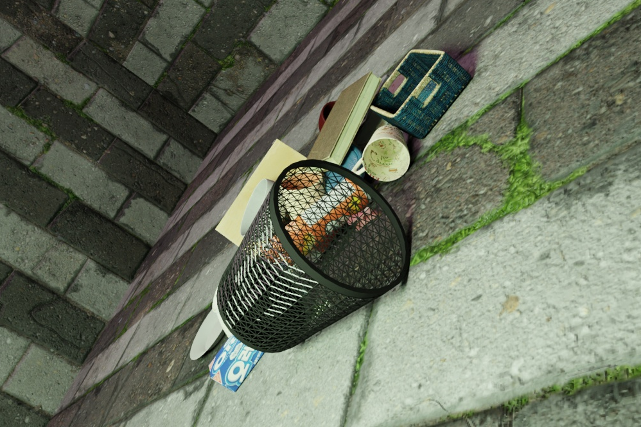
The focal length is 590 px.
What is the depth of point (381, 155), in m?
1.014
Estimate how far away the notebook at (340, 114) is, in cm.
122.1
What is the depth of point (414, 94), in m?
1.059
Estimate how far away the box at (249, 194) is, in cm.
132.2
